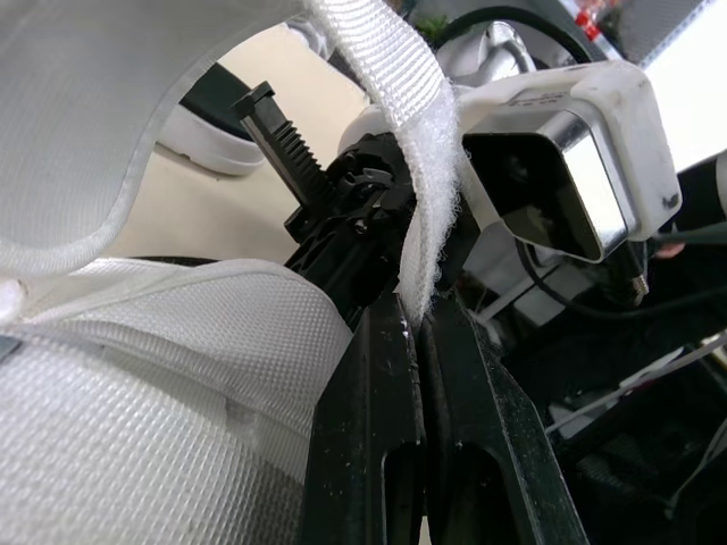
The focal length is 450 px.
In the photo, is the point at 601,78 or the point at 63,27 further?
the point at 601,78

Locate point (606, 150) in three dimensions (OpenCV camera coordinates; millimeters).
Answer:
(54, -27, 100)

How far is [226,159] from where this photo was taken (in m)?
0.24

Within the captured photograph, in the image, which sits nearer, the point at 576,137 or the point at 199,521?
the point at 199,521

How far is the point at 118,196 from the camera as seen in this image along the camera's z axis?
0.342ft

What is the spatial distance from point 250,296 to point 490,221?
8.5cm

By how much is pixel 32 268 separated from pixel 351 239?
0.08 meters

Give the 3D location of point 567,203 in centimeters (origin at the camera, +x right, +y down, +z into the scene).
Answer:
(4.9, -1.6, 10.8)

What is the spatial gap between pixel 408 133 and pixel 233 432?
2.28 inches

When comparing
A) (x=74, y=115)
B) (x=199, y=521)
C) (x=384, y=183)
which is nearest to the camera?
(x=199, y=521)

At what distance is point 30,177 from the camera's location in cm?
8.5

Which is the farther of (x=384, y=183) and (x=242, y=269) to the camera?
(x=384, y=183)

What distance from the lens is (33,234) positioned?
0.09 metres

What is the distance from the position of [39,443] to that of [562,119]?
0.363 feet

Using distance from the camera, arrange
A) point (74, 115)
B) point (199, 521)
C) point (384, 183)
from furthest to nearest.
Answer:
point (384, 183), point (74, 115), point (199, 521)

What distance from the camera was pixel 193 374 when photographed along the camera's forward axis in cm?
7.8

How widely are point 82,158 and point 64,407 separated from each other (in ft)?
0.18

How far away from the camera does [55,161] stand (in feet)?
0.29

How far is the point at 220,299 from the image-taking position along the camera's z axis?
9.5 cm

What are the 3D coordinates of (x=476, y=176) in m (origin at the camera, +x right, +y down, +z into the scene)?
(0.034, -0.029, 0.138)

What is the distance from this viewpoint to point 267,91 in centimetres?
13.6

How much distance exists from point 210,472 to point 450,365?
0.131ft

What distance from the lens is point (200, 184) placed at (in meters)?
0.24
